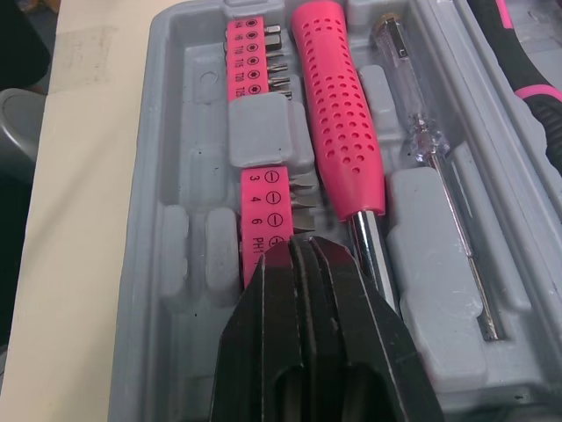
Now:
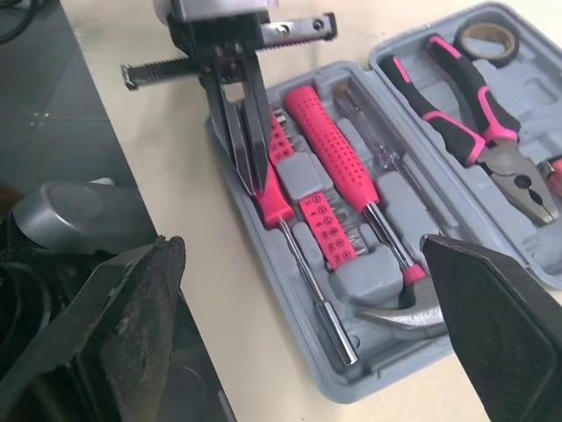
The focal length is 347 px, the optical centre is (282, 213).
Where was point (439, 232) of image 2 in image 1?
[483, 310]
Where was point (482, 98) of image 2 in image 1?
out of view
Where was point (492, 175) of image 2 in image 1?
out of view
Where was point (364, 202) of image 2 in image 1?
[355, 206]
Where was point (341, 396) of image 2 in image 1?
out of view
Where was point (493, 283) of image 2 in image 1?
on the gripper
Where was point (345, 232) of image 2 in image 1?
hidden
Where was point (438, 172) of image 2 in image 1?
[519, 192]
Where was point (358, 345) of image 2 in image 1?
out of view
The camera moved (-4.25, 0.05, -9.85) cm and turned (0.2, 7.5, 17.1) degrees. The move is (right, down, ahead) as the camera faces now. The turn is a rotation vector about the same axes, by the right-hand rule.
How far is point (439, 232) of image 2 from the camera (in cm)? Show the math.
Match in image 1: (483, 310)
Lens distortion: small
With the camera's turn undone = (483, 310) rotated by (-0.2, -7.5, -17.1) degrees = (445, 252)
Parallax in y = 252 - 232 = 20 px
Pixels from centre = 252 - 213 = 39 px
Depth = (focal length * move down - pixels from centre * move ahead) / parallax = (347 * 0.05 - 39 * (-9.85)) / 20 = (17.35 - (-384.15)) / 20 = 401.5 / 20 = 20.1 cm
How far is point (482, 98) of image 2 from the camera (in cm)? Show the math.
Match in image 1: out of view, so can't triangulate
Depth ≈ 22.4 cm
